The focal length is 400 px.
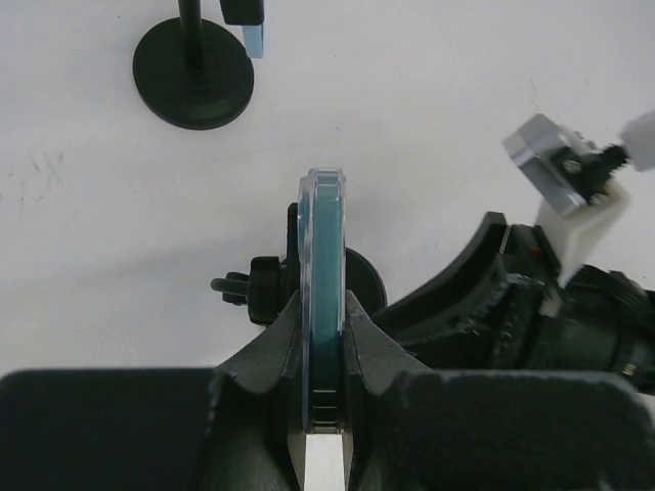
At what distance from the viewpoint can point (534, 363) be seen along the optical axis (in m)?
0.190

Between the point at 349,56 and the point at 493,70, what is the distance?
0.608 ft

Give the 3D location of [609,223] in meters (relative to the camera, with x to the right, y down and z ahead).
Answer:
(0.121, -0.012, 0.172)

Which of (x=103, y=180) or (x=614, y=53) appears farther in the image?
(x=614, y=53)

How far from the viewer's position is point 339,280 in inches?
4.23

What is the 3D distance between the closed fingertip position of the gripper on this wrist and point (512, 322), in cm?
9.8

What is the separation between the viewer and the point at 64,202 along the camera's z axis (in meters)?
0.347

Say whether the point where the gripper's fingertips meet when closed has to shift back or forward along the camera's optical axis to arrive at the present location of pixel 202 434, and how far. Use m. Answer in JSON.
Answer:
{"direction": "back", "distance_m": 0.114}

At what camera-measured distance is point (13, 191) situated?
1.109 ft

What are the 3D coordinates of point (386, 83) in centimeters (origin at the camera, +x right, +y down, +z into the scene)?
(6.3, -18.8, 44.5)

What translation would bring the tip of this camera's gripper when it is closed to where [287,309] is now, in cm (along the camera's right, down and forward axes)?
(-1.1, 0.0, -2.9)

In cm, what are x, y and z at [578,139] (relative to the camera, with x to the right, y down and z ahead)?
(10.6, -4.8, 17.0)

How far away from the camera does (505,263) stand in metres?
0.199

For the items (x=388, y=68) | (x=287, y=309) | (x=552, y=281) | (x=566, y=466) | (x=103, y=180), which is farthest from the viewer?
(x=388, y=68)

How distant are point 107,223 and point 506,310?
1.078 ft

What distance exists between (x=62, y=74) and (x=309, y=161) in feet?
0.780

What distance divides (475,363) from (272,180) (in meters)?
0.264

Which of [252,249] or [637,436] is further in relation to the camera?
[252,249]

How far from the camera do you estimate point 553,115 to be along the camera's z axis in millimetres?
499

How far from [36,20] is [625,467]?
1.624 feet

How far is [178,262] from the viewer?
36.4cm

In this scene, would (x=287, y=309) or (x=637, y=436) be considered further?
(x=287, y=309)

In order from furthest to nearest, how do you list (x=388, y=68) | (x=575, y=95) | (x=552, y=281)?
(x=575, y=95) → (x=388, y=68) → (x=552, y=281)

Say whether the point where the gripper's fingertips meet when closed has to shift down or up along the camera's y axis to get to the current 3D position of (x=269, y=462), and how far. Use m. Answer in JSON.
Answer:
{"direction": "down", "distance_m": 0.016}

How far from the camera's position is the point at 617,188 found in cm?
16.9

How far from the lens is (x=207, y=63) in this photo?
37.6 cm

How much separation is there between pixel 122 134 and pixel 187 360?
0.705ft
